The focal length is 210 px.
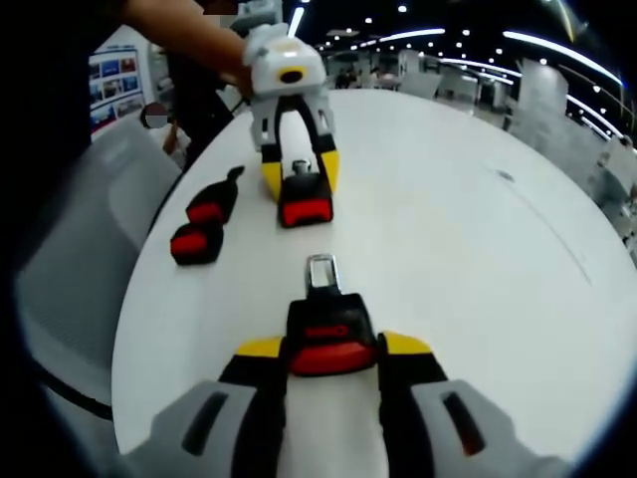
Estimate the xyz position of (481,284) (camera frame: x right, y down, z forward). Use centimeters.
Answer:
(13.4, 3.4, 14.2)

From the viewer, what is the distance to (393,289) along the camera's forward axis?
0.15 m

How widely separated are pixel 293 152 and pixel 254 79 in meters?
0.19

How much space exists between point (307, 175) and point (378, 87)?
512.3 cm

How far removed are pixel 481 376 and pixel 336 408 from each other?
100mm

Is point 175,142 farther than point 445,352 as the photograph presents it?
Yes

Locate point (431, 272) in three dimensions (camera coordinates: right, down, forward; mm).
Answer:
(87, 23, 157)

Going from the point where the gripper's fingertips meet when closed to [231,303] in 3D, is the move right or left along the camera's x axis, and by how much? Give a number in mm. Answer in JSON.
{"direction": "left", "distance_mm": 78}

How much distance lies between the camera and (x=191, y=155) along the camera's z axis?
1.11 meters

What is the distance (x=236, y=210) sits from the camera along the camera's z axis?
0.23 meters

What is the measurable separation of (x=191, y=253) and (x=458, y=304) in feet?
0.75

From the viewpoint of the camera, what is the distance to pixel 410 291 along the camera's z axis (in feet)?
0.48

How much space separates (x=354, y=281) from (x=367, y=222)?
0.228ft

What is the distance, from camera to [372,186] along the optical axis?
0.811 ft

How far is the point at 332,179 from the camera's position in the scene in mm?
224

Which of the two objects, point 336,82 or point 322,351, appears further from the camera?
point 336,82

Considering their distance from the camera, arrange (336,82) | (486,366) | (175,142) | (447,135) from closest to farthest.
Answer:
(486,366) → (447,135) → (175,142) → (336,82)

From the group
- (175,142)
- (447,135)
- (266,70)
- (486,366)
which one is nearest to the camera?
(486,366)

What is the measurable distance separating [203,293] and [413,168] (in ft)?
1.01

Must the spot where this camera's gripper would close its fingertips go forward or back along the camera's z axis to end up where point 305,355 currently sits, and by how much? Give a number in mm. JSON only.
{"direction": "back", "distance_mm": 30}

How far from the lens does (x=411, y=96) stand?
3.569 feet

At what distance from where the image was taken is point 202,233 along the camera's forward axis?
0.17 metres

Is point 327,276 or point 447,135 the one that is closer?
point 327,276

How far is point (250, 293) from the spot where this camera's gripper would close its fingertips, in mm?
74

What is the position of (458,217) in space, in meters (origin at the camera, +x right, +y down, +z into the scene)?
(0.149, -0.031, 0.201)

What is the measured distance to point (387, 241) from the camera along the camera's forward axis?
18.3 centimetres

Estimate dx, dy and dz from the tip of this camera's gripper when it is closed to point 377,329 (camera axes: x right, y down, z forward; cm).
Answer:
(3.1, -0.5, 0.4)
